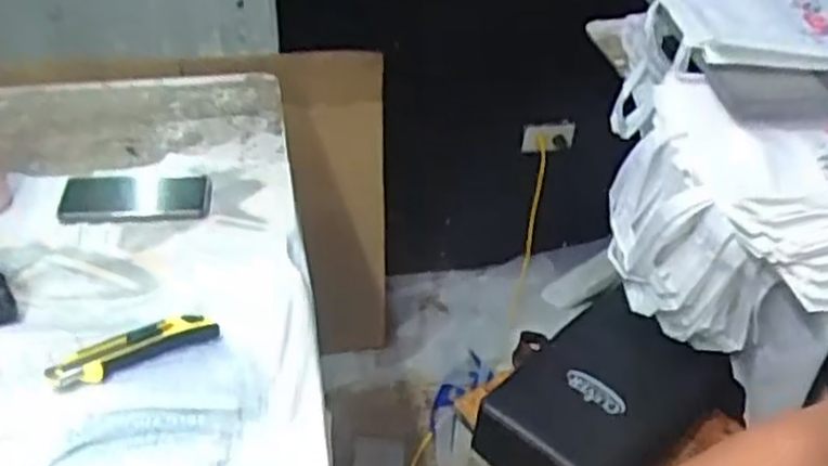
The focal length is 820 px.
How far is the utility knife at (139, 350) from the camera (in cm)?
73.3
